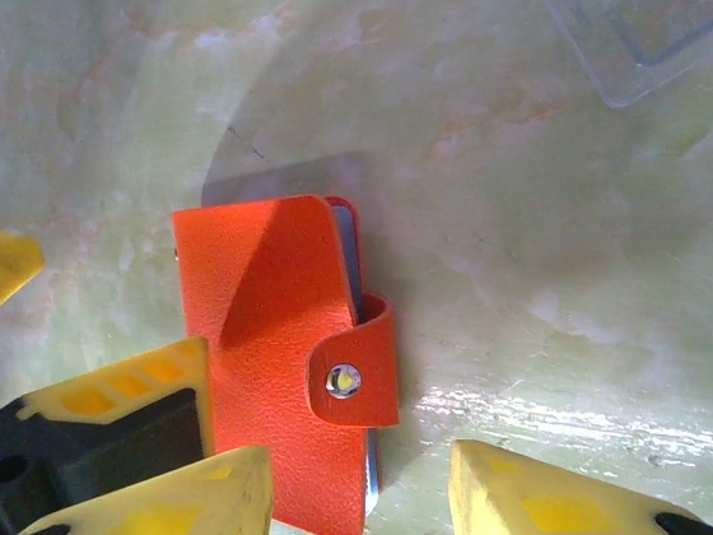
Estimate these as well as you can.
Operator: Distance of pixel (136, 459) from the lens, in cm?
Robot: around 11.2 centimetres
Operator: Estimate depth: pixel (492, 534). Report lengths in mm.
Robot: around 67 millimetres
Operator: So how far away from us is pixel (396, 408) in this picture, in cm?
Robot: around 14.4 centimetres
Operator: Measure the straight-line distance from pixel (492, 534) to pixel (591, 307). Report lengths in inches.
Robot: around 3.0 inches
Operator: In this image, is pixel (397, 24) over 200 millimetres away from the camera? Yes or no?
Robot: no
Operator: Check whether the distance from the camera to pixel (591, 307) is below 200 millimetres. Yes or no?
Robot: yes
